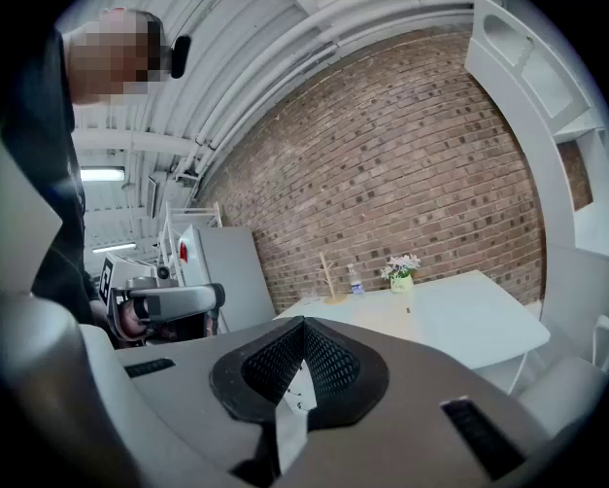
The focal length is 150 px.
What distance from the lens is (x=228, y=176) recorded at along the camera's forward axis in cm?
158.8

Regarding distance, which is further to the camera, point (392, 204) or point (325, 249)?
point (325, 249)

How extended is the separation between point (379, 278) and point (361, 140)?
0.889 m

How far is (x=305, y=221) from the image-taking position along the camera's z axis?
3.578ft

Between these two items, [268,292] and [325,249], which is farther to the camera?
[268,292]

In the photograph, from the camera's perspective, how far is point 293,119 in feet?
3.360

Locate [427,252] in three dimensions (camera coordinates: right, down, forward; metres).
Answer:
(0.697, 0.046, 0.685)

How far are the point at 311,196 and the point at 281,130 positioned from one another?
0.713m

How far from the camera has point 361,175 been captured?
83.1cm

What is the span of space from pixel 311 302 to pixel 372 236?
2.052ft

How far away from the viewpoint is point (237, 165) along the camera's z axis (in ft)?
4.848

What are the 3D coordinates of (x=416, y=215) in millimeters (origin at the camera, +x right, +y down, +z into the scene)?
(626, -161, 699)

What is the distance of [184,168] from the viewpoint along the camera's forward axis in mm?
1434

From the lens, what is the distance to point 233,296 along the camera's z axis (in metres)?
1.025

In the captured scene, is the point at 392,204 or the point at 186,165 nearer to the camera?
the point at 392,204

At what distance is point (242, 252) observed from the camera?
1208mm

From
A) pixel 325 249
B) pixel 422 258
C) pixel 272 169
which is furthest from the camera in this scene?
pixel 272 169

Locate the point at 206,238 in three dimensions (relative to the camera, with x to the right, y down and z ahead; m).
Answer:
(-0.728, -0.040, 0.968)

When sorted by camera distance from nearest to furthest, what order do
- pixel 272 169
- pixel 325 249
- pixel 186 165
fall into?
pixel 325 249
pixel 272 169
pixel 186 165

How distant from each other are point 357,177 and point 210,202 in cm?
205.2

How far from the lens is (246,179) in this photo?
1410mm

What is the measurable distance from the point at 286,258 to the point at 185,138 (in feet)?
6.198

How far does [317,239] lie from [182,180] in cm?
214.7
